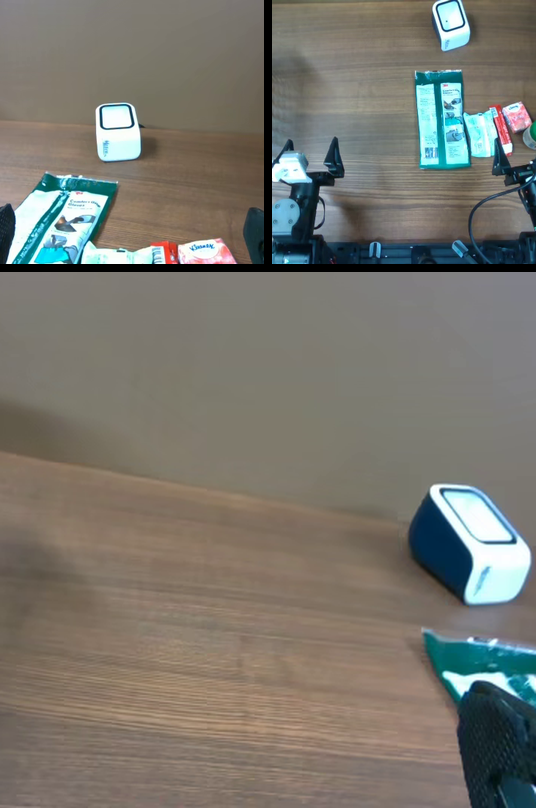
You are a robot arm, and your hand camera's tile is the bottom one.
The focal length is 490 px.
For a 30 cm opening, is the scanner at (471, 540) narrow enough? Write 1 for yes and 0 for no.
1

